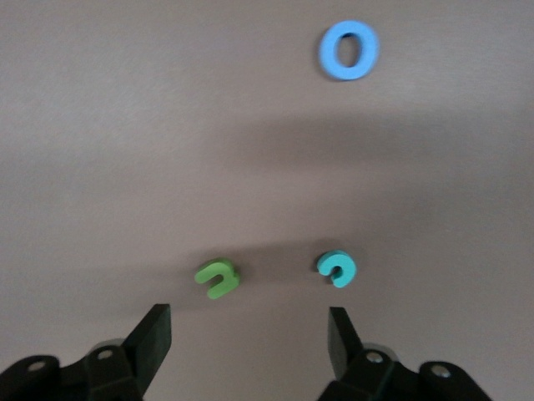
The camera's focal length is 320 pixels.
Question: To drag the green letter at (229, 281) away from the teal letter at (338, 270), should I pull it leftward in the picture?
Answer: Yes.

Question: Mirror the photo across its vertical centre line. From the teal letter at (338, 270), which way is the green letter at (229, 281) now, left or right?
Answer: Right.

